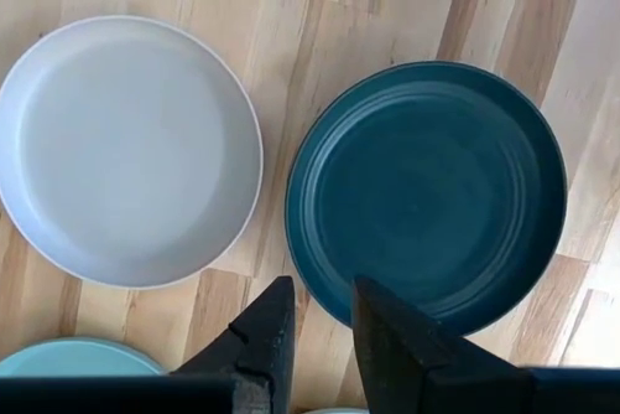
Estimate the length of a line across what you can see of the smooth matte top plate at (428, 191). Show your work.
Actual size ≈ 19.5 cm
Opposite edges: (289, 184), (565, 206)
Size in the image = √((565 − 289)² + (206 − 184)²) = 277 px
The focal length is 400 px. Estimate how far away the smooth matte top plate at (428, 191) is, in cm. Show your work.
Depth = focal length × actual size / size in the image = 400 × 19.5 / 277 = 28.2 cm
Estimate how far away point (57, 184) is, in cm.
29.4
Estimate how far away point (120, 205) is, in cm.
29.9
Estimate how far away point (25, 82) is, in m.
0.274
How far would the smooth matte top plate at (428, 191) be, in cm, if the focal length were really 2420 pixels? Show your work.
Depth = focal length × actual size / size in the image = 2420 × 19.5 / 277 = 170.4 cm
